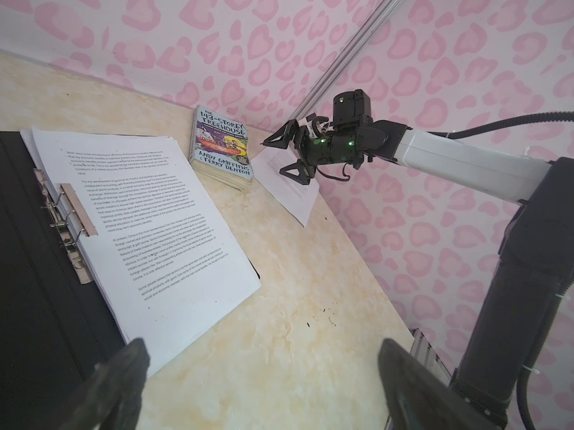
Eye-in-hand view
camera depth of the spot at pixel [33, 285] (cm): 19.8
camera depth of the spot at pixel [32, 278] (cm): 20.0
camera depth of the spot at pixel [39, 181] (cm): 23.7
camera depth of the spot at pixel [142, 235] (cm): 29.7
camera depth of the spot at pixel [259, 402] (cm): 29.3
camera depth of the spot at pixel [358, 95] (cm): 48.0
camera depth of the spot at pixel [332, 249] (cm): 64.2
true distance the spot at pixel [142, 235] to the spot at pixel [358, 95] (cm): 44.2
